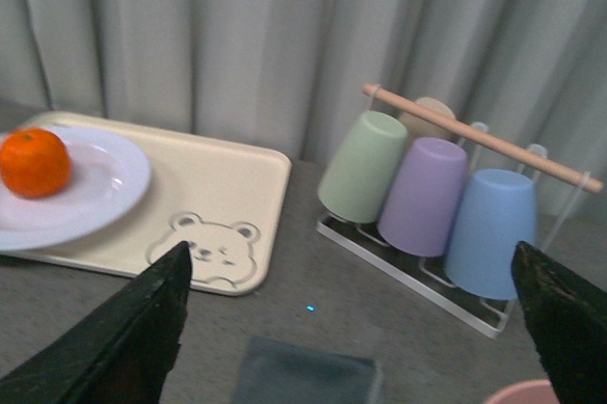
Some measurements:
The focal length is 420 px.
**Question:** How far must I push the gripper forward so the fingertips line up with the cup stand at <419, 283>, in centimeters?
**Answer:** 24.9 centimeters in the pointing direction.

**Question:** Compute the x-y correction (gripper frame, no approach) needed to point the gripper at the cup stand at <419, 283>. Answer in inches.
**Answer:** It's 4.4 inches to the right and 10.8 inches down.

